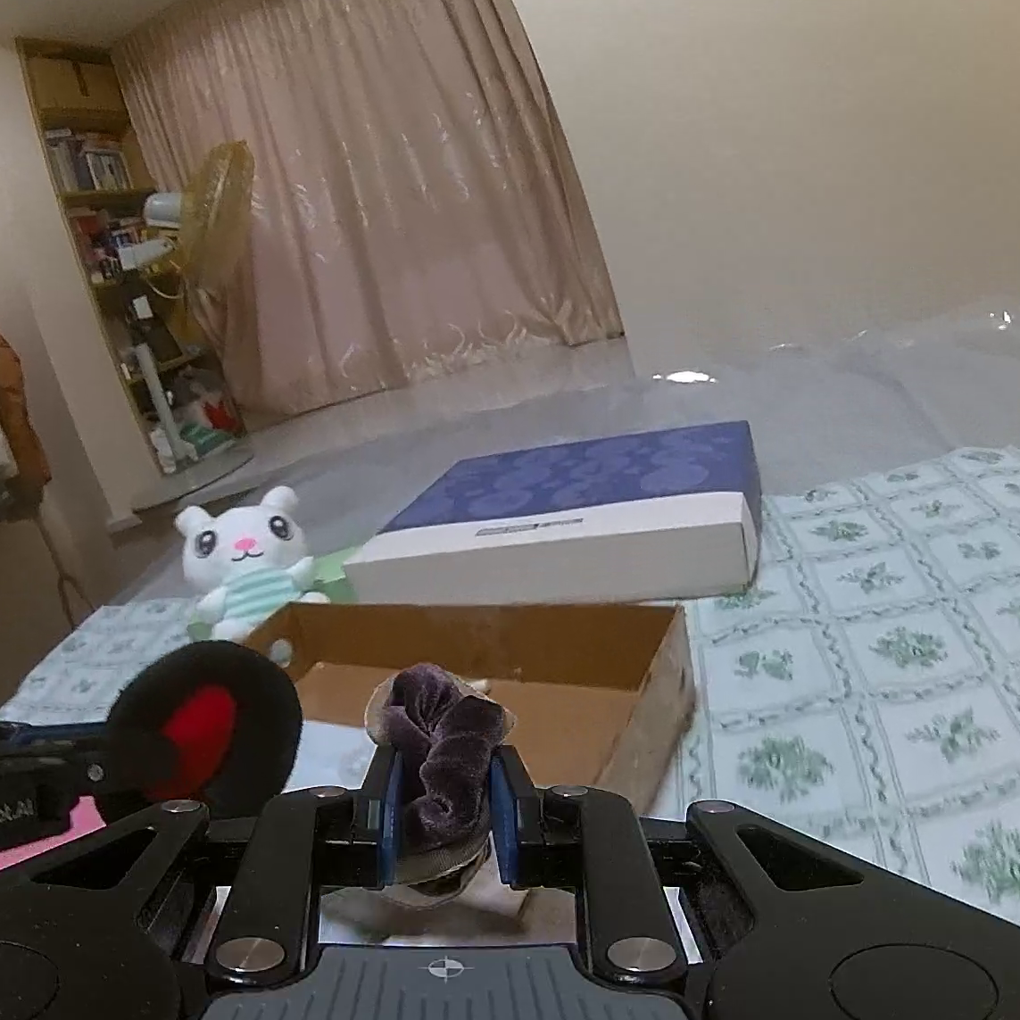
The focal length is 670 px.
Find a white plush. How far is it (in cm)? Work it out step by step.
Pixel: (250, 562)
Endpoints: (187, 580), (308, 552)
Apparent span = √((308 − 187)² + (580 − 552)²) = 124 px
True span ≈ 12.1 cm
Distance from the camera = focal length × true span ÷ apparent span = 670 × 12.1 ÷ 124 = 65.4 cm
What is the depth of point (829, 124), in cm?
86.8
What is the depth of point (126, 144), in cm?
185.5
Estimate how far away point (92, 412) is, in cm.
170.5
